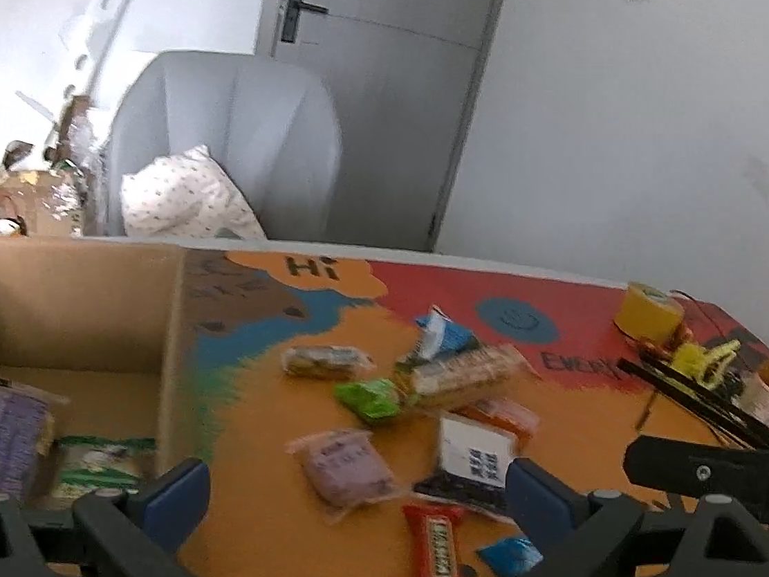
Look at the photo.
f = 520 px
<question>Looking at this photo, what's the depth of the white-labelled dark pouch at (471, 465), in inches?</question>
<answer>11.6 inches</answer>
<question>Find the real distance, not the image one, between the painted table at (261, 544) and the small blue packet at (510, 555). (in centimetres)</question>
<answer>13.8 centimetres</answer>
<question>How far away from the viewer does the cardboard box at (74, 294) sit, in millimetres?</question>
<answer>288 millimetres</answer>
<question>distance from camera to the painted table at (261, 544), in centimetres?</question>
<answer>25.6 centimetres</answer>
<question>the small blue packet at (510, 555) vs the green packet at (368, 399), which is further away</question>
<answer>the green packet</answer>
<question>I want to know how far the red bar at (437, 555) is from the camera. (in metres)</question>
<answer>0.249 metres</answer>
